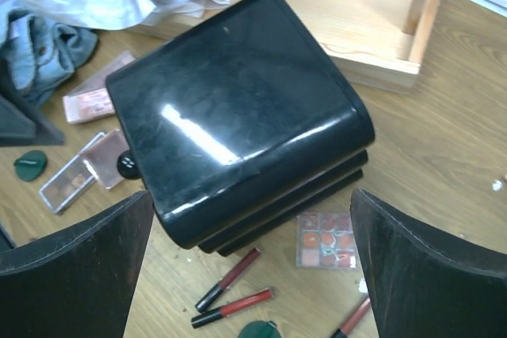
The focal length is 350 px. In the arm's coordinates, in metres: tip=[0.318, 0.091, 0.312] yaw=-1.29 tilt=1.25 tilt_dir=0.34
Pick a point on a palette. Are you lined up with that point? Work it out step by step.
Palette: at (326, 240)
Where the gripper would land if lowered vertically: (298, 255)
Gap right in the picture ≈ 0.035 m
Gap up in the picture ≈ 0.017 m
Picture right, in the arm's axes = (cos(yaw), sin(yaw)) = (cos(-1.29), sin(-1.29)) = (0.277, -0.961)
Picture up, in the arm's axes = (-sin(yaw), cos(yaw)) = (0.961, 0.277)
Move = gap right · picture right + gap up · picture up = 0.035 · (0.277, -0.961) + 0.017 · (0.961, 0.277) = (0.026, -0.029) m
New position = tip + move = (0.318, 0.091) + (0.026, -0.029) = (0.344, 0.062) m
Distance to move = √(0.026² + (-0.029)²) = 0.039 m
Lined up (within 0.02 m)? 0.039 ≥ 0.02, so no
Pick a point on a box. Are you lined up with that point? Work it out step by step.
Box: at (235, 115)
Where the gripper would land if lowered vertically: (298, 255)
Gap right in the picture ≈ -0.035 m
Gap up in the picture ≈ 0.100 m
Picture right, in the arm's axes = (cos(yaw), sin(yaw)) = (cos(-1.29), sin(-1.29)) = (0.277, -0.961)
Picture up, in the arm's axes = (-sin(yaw), cos(yaw)) = (0.961, 0.277)
Move = gap right · picture right + gap up · picture up = -0.035 · (0.277, -0.961) + 0.100 · (0.961, 0.277) = (0.086, 0.061) m
New position = tip + move = (0.318, 0.091) + (0.086, 0.061) = (0.404, 0.152) m
Distance to move = √(0.086² + 0.061²) = 0.105 m
Lined up (within 0.02 m)? 0.105 ≥ 0.02, so no
